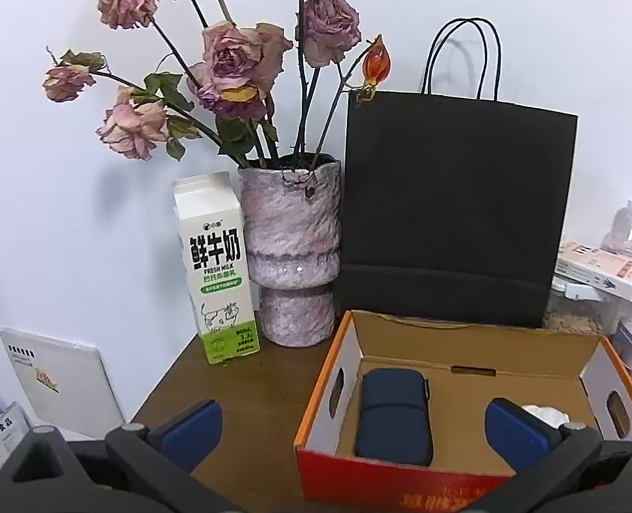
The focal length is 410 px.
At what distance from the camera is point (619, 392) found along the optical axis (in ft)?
1.100

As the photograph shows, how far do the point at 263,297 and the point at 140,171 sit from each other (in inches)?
11.98

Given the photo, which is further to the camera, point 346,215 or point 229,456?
point 346,215

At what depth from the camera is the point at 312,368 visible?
1.631 feet

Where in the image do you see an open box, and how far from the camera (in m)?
(616, 374), 0.351 m

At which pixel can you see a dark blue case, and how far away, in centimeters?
[393,418], 36.6 centimeters

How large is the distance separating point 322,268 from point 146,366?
0.510 m

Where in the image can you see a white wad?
[547, 414]

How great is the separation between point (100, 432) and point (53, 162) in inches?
27.34

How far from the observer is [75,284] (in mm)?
750

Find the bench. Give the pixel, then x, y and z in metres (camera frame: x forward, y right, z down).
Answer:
(257, 374), at (0.489, -0.074, 0.143)

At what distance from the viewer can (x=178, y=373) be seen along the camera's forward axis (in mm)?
490

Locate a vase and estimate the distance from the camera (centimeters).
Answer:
(293,252), 47.3 centimeters

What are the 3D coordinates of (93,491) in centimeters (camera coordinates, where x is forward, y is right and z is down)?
(5.8, -4.2, 4.1)

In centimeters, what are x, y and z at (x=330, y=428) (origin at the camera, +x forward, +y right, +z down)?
(36.2, 1.1, 15.9)

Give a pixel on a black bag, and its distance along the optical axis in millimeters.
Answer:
(459, 208), 428 millimeters

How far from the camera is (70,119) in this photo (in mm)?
616

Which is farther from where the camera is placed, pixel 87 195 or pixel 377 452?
pixel 87 195

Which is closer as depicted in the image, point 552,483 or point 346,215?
point 552,483

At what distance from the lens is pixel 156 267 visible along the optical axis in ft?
2.243

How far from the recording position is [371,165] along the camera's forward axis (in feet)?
1.431

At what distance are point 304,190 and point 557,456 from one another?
15.94 inches

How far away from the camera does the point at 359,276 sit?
1.576 ft
